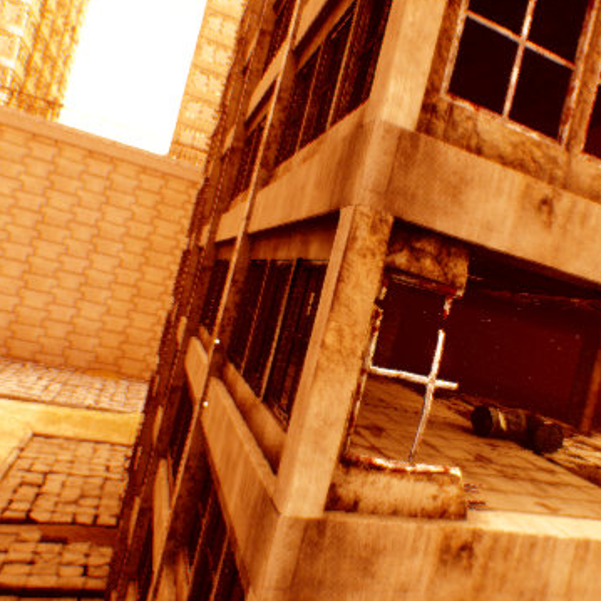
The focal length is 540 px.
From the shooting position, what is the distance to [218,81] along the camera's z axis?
56.4m

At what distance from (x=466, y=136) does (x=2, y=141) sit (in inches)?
1862

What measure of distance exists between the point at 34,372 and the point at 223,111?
2894 cm

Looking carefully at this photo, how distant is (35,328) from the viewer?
149 ft

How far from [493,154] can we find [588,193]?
1084 mm

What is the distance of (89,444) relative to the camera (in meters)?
32.2

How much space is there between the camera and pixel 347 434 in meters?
4.25

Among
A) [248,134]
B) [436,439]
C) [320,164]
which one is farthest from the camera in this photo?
[248,134]

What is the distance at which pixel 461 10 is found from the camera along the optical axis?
4.22 m

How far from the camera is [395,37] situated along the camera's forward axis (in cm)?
394

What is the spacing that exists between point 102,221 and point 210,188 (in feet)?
100

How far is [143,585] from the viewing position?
474 inches

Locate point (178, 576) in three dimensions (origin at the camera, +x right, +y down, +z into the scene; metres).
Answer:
(-1.71, 4.01, 8.14)

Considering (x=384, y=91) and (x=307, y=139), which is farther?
(x=307, y=139)

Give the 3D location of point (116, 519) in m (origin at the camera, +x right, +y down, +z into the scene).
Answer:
(-7.52, 9.21, 23.88)

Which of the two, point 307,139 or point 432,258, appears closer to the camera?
point 432,258

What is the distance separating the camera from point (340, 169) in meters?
4.49

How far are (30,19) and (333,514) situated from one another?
204 ft

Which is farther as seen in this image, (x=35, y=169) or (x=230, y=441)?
(x=35, y=169)

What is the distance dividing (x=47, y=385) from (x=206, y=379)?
3541 centimetres

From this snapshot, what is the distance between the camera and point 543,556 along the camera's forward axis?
15.1 feet

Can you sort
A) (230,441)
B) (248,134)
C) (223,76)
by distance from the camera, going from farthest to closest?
1. (223,76)
2. (248,134)
3. (230,441)

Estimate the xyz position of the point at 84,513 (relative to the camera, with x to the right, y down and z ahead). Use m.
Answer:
(-8.81, 8.89, 23.96)
